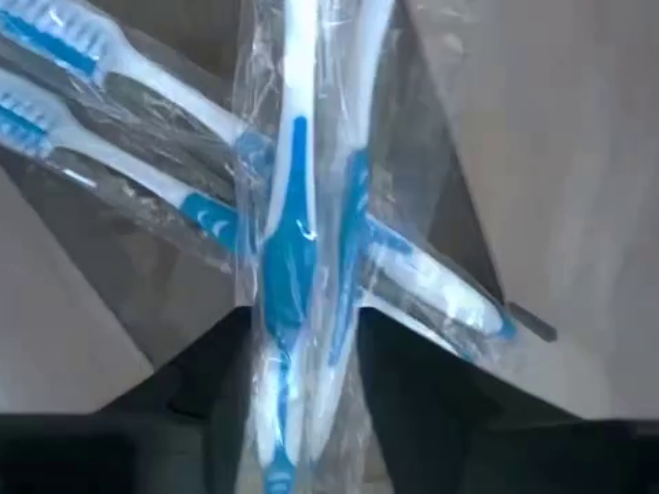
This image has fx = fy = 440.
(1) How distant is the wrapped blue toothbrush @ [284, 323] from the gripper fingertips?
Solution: Estimated at 0.9cm.
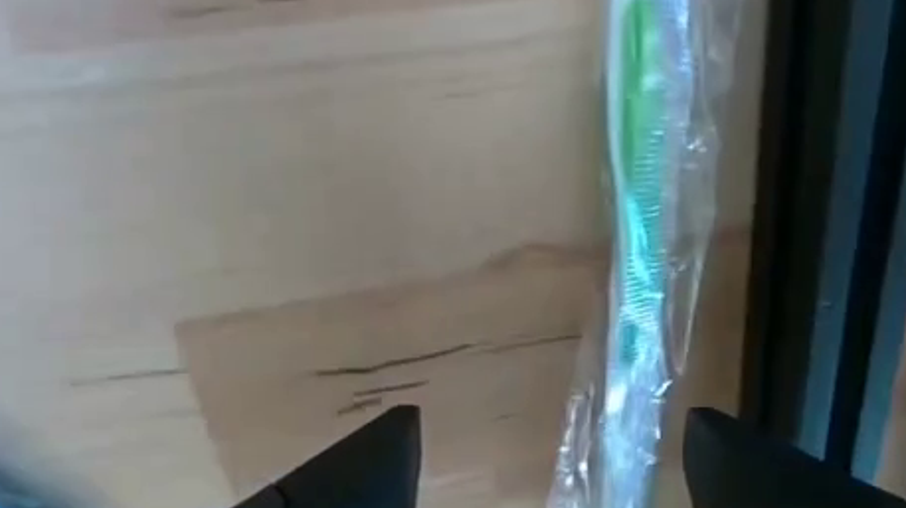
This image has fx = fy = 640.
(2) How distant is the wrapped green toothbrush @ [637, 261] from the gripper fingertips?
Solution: Estimated at 3.5cm.
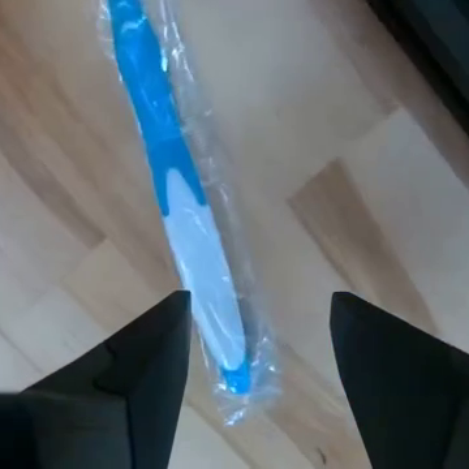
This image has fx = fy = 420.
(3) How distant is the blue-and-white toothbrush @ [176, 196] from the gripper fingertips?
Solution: Estimated at 3.8cm.
